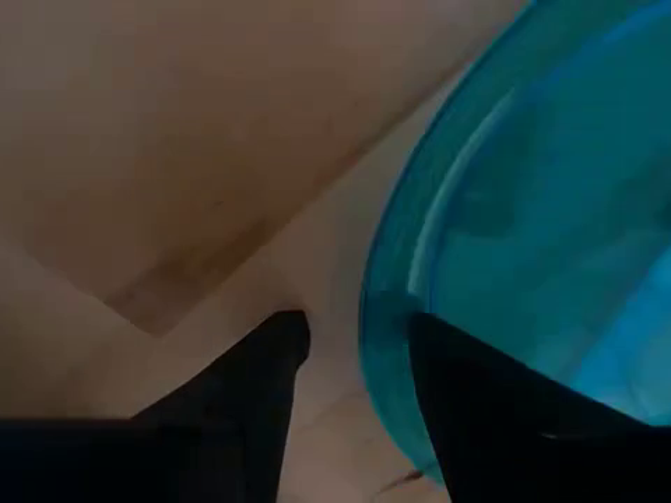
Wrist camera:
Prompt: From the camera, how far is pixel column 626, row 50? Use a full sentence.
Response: In this image, the depth of pixel column 626, row 50 is roughly 96 mm.

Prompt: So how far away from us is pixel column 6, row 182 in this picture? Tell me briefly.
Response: Pixel column 6, row 182 sits 88 mm from the camera.

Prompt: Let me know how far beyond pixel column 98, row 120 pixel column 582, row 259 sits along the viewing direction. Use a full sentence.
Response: Pixel column 582, row 259 is more remote from the camera than pixel column 98, row 120 by 32 mm.

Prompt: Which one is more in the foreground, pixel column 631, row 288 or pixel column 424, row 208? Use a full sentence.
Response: Measured from the camera, the closer of pixel column 631, row 288 and pixel column 424, row 208 is pixel column 424, row 208.

